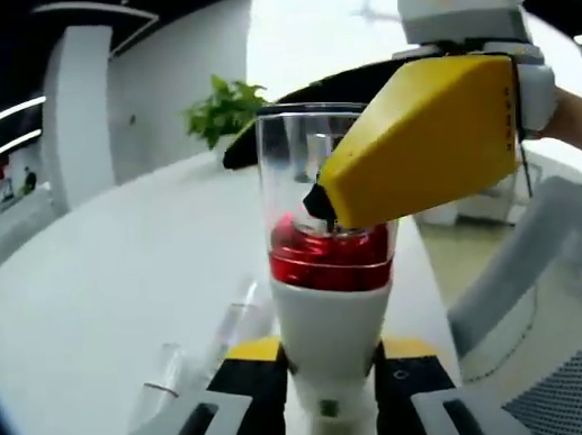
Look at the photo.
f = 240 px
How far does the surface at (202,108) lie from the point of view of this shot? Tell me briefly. Around 825mm.
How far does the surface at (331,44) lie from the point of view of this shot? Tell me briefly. Around 1730mm.
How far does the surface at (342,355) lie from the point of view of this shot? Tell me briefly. Around 71mm.
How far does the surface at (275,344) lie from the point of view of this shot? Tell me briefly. Around 94mm.
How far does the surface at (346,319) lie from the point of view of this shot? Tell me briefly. Around 65mm.
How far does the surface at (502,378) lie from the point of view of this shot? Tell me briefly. Around 525mm.
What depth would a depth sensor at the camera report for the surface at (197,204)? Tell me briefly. Close to 520mm.
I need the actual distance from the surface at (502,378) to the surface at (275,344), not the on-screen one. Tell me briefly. Close to 1165mm.
